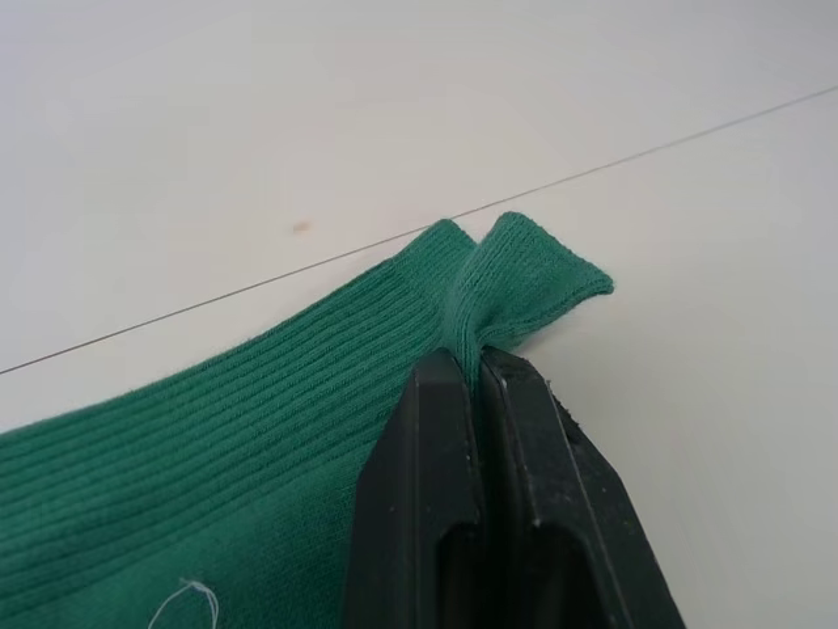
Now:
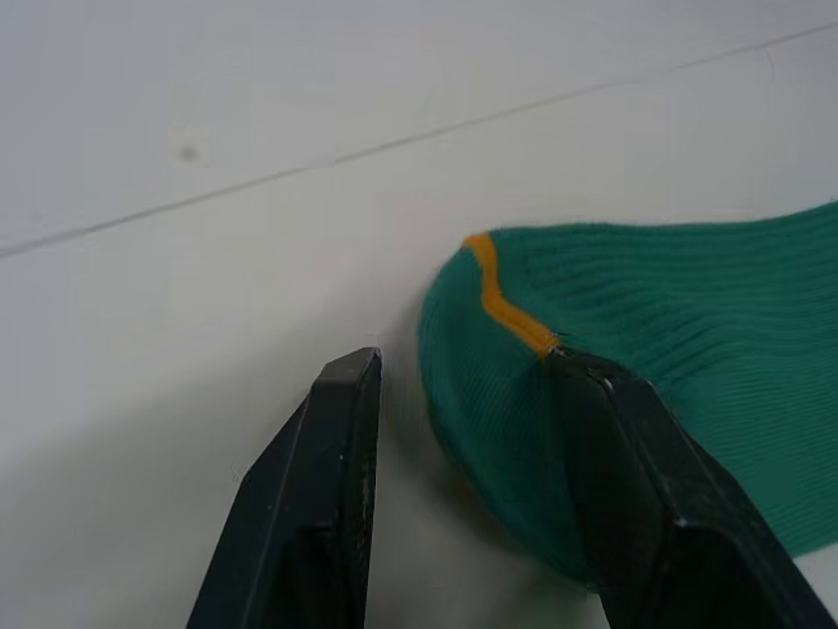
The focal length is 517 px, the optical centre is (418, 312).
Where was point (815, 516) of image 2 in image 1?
out of view
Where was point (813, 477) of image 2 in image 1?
out of view
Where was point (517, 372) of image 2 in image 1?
moved
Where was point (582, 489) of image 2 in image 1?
on the gripper
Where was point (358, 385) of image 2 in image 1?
on the gripper
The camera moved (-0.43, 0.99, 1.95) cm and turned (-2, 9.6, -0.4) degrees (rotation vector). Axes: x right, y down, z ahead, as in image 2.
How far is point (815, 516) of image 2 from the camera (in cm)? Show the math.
Same point in image 1: out of view, so can't triangulate
Depth by eye ≈ 9.8 cm
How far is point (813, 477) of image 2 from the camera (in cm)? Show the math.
Same point in image 1: out of view, so can't triangulate
Depth by eye ≈ 10.0 cm
